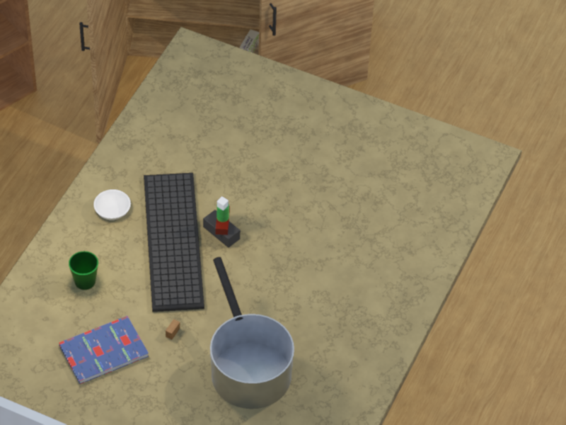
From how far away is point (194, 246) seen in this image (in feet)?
16.552

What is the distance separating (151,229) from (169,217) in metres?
0.061

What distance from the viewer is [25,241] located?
6028 mm

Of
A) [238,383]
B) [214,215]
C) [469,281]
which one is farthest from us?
[469,281]

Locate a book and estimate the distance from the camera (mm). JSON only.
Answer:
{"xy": [103, 349], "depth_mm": 4843}

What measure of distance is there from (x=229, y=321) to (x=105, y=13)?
5.115 feet

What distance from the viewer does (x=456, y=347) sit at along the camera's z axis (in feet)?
19.117

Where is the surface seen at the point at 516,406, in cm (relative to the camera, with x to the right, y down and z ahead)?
(66.9, 55.7, 570.3)

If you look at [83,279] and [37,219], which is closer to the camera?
[83,279]

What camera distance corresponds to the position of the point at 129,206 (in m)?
5.104

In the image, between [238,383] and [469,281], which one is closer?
[238,383]

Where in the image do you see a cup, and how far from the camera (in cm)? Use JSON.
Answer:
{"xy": [83, 269], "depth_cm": 498.9}

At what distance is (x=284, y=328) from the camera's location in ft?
15.663

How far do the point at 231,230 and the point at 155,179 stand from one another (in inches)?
10.73

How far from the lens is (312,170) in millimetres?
5234

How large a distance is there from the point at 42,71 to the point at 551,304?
5.978ft

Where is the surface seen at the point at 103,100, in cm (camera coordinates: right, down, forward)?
(-56.0, -34.8, 620.7)

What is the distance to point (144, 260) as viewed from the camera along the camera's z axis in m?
5.034

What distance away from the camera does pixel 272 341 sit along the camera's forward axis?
4853 mm
